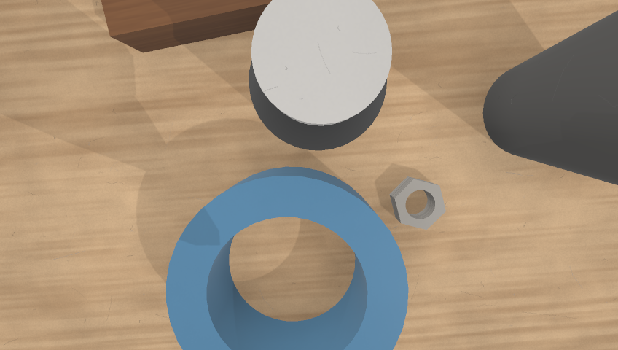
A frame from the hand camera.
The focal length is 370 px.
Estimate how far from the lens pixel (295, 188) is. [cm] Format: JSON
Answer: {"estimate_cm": 16.7}
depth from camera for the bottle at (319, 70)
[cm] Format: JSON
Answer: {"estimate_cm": 7.8}
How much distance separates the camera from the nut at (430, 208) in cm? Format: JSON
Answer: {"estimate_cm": 20.8}
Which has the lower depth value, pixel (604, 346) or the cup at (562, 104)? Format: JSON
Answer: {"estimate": "cup at (562, 104)"}
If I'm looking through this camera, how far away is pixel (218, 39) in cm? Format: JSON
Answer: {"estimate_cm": 20.6}
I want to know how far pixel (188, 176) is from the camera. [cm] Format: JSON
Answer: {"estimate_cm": 21.5}
